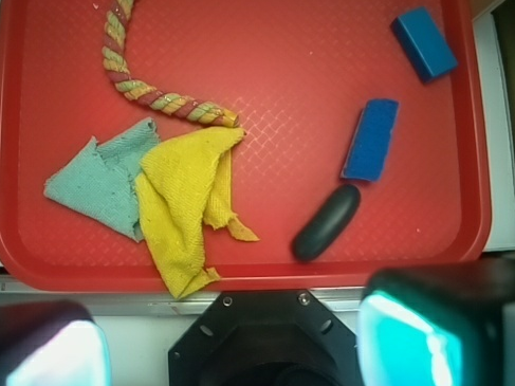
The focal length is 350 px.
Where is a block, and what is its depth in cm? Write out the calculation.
Pixel: (424, 43)
Edges: (406, 13), (443, 76)
Apparent span = √((443 - 406)² + (76 - 13)²) = 73 px
True span ≈ 6.2 cm
Depth = focal length × true span / apparent span = 350 × 6.2 / 73 = 29.7 cm
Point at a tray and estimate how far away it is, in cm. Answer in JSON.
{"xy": [0, 96], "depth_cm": 27.9}
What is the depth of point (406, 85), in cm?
29.8
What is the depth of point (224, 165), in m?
0.287
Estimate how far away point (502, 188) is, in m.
0.297
